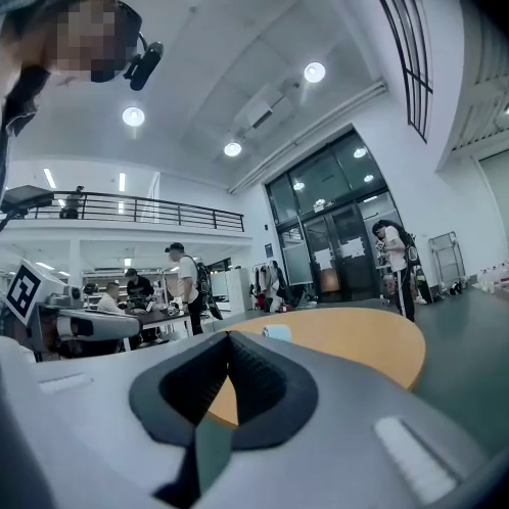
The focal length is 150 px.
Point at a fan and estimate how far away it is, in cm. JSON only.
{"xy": [276, 332], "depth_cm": 27.3}
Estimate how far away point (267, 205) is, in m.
4.085
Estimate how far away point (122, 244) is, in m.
2.734
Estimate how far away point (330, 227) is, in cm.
315.8
